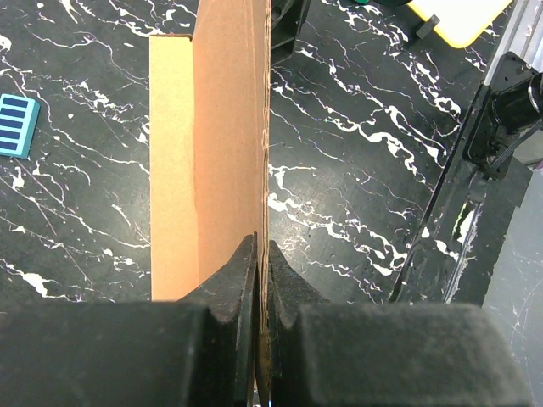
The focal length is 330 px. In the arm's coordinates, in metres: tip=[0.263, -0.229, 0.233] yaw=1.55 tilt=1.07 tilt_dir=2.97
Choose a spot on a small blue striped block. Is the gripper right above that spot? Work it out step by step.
Small blue striped block: at (19, 110)
Where the gripper would land: (209, 257)
Gap right in the picture ≈ -0.189 m
Gap up in the picture ≈ 0.137 m
Picture right, in the arm's axes = (cos(yaw), sin(yaw)) = (cos(1.55), sin(1.55)) = (0.021, 1.000)
Picture up, in the arm's axes = (-sin(yaw), cos(yaw)) = (-1.000, 0.021)
Move = gap right × picture right + gap up × picture up = -0.189 × (0.021, 1.000) + 0.137 × (-1.000, 0.021) = (-0.141, -0.186) m
Goal = tip + move = (0.263, -0.229) + (-0.141, -0.186) = (0.122, -0.415) m
Distance to move = √((-0.141)² + (-0.186)²) = 0.233 m
Lined up (within 0.02 m)? 0.233 ≥ 0.02, so no
